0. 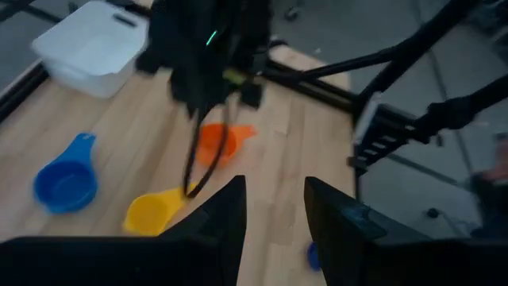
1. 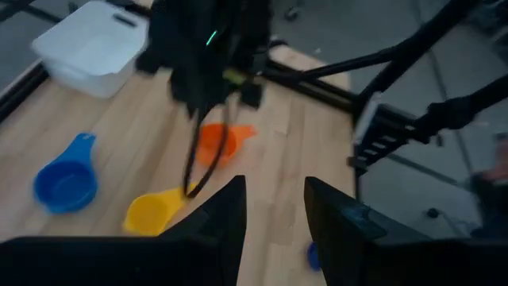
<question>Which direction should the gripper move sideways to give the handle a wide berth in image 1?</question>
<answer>right</answer>
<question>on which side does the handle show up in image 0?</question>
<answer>left</answer>
